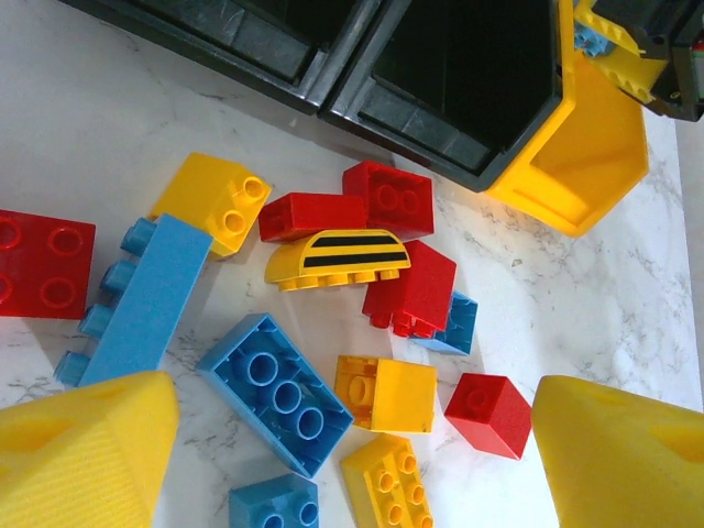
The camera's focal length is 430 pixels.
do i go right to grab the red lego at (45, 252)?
nope
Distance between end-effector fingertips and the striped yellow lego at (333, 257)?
9 cm
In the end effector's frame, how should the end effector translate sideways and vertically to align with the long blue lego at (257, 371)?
4 cm to the left; 5 cm down
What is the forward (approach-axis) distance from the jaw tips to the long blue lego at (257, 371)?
6 cm
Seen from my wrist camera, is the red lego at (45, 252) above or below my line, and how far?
1 cm up
